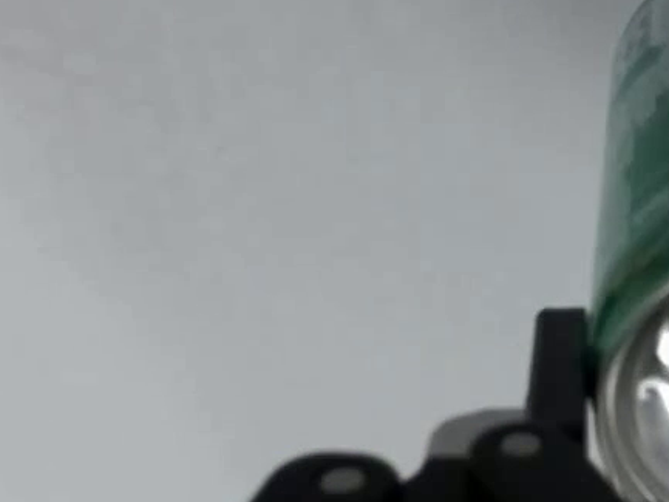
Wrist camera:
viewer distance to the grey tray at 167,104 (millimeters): 298
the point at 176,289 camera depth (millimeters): 333
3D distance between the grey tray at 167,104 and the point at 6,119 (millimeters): 43
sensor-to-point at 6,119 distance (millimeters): 312
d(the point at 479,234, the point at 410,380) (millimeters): 57
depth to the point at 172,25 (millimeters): 285
